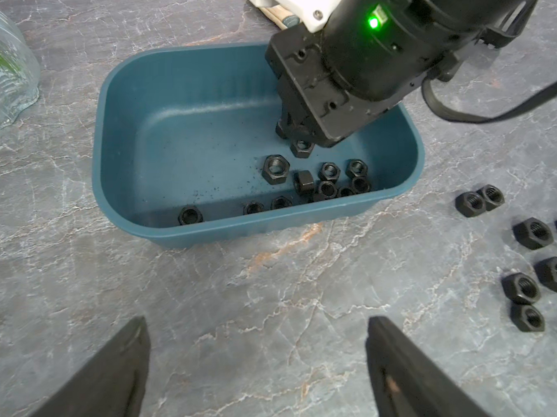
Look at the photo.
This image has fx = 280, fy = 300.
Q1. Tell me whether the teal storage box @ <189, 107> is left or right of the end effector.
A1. left

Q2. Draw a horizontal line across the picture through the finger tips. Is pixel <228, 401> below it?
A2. yes

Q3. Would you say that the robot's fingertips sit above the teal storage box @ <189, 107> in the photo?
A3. no

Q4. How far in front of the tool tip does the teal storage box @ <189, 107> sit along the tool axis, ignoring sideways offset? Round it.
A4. 0.23 meters

